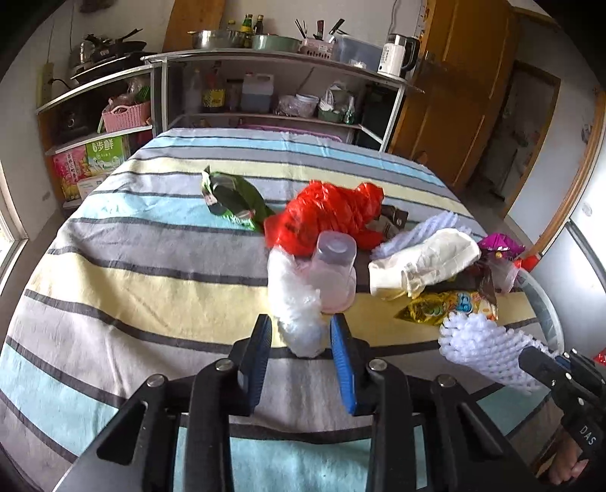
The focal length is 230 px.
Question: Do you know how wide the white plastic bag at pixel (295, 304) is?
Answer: About 2.9 cm across.

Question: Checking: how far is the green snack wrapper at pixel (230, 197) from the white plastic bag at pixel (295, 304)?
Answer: Roughly 9.3 cm.

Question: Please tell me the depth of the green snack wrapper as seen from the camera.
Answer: That's 16.1 cm.

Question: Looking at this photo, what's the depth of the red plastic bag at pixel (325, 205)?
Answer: 15.5 cm from the camera.

